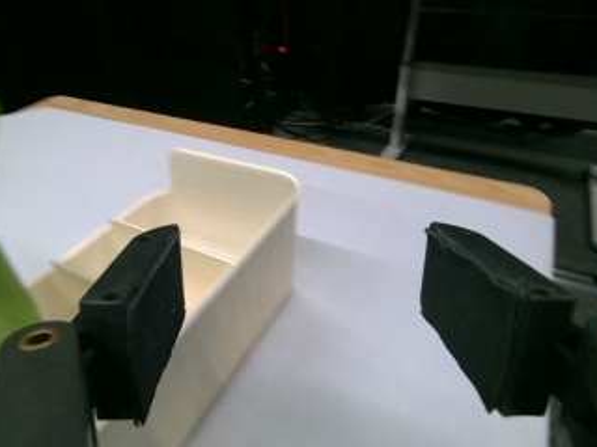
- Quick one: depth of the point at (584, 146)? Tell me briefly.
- The point at (584, 146) sits about 186.2 centimetres away.
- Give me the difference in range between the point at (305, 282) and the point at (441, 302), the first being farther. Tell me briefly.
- About 23.2 centimetres.
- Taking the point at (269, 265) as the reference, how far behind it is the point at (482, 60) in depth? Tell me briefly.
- Depth difference is 135.6 centimetres.
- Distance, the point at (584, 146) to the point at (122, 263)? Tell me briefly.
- It's about 222.5 centimetres.
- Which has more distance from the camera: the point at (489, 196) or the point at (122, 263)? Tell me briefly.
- The point at (489, 196) is the farther one.
